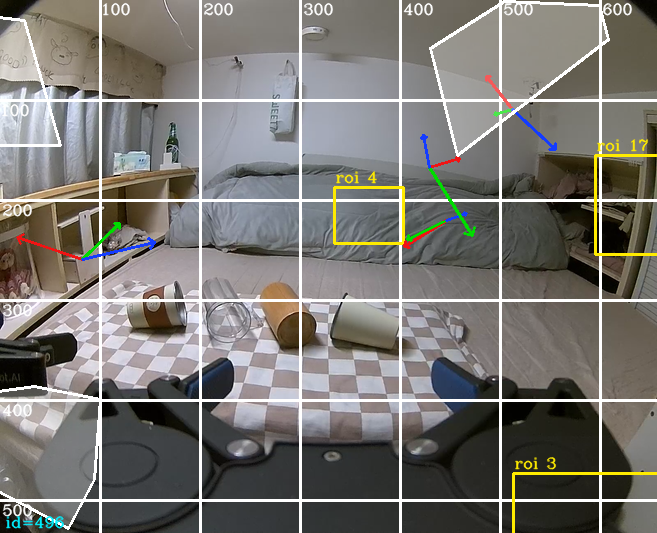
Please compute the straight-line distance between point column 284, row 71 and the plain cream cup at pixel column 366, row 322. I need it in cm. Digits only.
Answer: 142
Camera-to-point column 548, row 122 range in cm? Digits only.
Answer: 129
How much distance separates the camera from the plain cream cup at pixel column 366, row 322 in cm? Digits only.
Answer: 49
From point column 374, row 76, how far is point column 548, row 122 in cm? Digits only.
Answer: 106
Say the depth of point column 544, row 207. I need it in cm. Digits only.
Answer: 133
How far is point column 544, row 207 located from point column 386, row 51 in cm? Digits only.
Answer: 115
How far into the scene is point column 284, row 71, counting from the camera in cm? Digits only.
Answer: 127
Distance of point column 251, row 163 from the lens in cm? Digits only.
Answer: 138
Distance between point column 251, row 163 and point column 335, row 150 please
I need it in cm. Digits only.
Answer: 43
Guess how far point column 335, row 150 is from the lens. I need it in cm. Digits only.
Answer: 146
